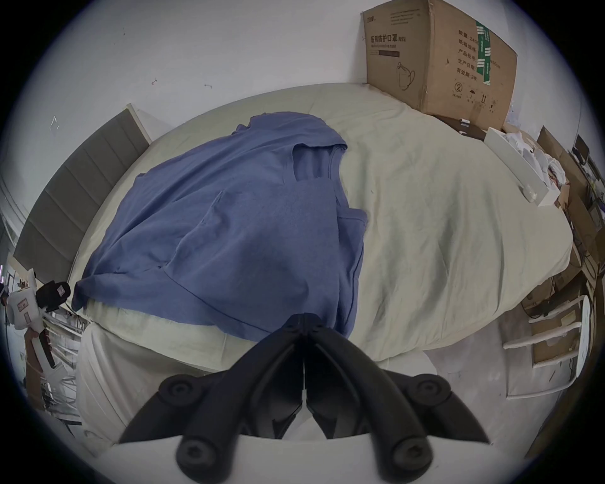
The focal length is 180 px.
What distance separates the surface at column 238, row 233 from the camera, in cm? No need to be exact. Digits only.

21

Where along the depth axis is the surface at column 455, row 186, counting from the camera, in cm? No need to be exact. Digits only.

22

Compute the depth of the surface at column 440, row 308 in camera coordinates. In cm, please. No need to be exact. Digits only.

13

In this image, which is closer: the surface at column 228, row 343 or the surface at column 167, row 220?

surface at column 228, row 343

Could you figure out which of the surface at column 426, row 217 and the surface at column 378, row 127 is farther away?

surface at column 378, row 127

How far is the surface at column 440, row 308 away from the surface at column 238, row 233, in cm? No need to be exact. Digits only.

24

